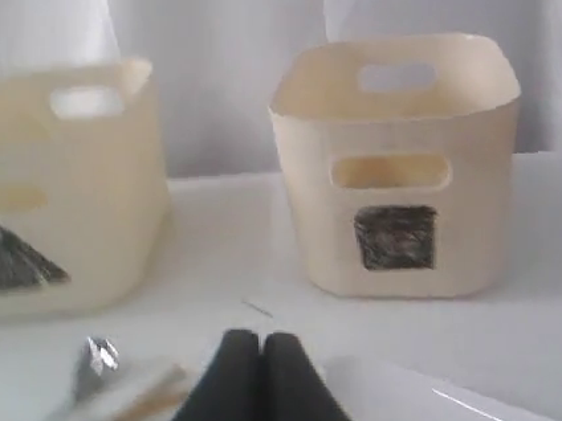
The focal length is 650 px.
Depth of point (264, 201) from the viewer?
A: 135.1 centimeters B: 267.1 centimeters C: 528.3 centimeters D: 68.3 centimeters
D

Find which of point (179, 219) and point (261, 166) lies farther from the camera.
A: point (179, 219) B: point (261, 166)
B

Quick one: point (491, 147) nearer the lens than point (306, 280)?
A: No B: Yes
B

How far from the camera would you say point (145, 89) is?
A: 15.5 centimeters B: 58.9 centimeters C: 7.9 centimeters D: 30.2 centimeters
B

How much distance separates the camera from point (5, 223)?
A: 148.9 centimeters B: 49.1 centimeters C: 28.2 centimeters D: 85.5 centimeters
B

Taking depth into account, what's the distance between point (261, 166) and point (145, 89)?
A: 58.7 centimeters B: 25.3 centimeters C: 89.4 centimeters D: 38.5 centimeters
B

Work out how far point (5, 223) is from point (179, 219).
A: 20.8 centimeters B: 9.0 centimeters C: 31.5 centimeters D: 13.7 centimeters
A

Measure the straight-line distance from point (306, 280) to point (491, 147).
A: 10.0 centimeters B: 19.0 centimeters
B

